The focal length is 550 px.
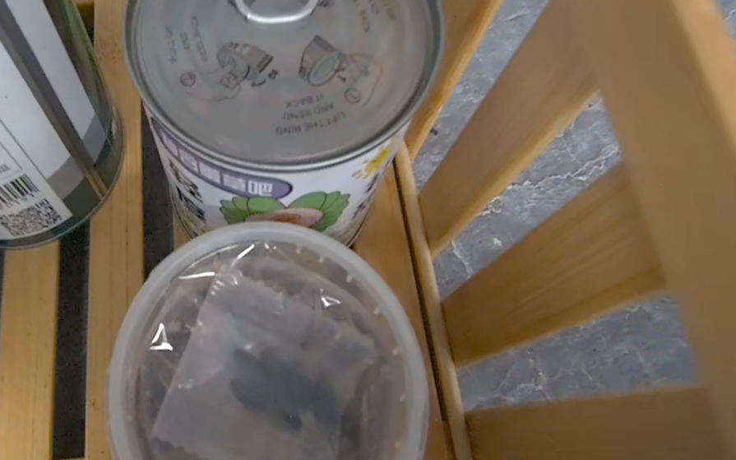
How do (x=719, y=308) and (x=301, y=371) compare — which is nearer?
(x=719, y=308)

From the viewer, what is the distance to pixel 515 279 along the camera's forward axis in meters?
0.151

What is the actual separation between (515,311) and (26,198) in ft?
0.465

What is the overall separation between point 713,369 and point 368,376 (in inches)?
2.47

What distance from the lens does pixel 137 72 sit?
121 millimetres

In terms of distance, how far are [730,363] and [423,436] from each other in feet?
0.181

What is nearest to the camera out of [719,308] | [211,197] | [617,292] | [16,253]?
[719,308]

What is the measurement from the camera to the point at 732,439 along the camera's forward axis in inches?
3.43

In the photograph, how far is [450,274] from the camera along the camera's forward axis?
22.9 centimetres

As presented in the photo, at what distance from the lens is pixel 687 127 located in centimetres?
8.7

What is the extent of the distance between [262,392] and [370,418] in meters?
0.024

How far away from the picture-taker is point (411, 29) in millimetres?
138

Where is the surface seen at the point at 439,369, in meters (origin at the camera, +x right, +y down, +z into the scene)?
(0.021, 0.042, 0.195)

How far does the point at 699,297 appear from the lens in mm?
89

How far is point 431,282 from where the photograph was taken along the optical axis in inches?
7.98

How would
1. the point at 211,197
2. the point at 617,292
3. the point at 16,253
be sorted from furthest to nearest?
1. the point at 16,253
2. the point at 211,197
3. the point at 617,292

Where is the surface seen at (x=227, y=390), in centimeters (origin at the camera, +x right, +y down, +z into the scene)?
(-3.2, 3.3, 12.0)

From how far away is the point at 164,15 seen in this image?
0.420 ft

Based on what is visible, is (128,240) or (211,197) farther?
(128,240)

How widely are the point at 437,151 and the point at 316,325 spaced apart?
0.135 metres

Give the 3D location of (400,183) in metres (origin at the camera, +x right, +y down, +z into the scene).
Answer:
(0.010, -0.017, 0.216)
